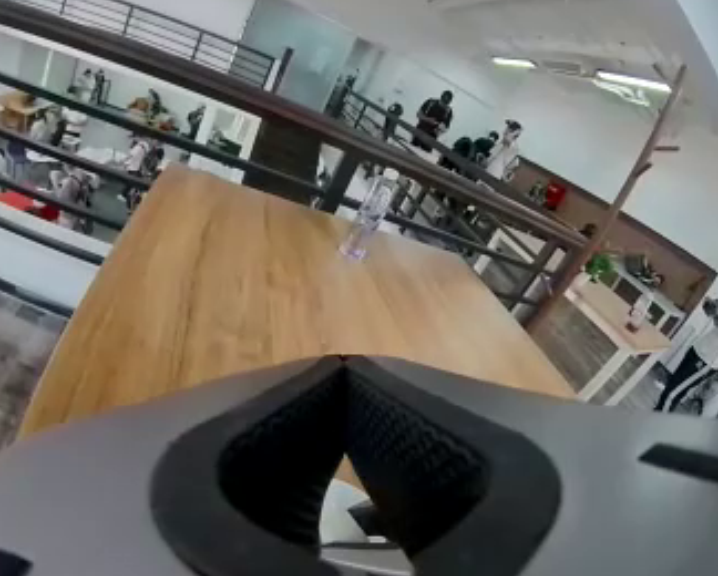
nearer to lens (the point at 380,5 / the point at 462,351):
the point at 462,351
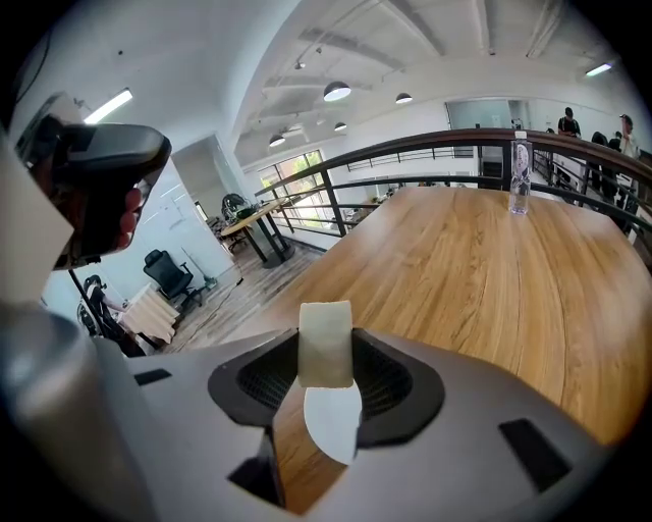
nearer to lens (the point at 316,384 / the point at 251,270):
the point at 316,384
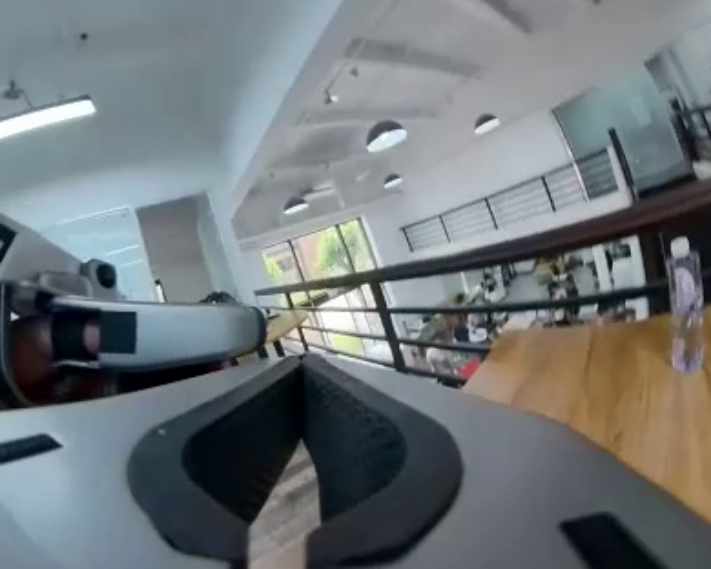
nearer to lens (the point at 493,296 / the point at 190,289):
the point at 190,289
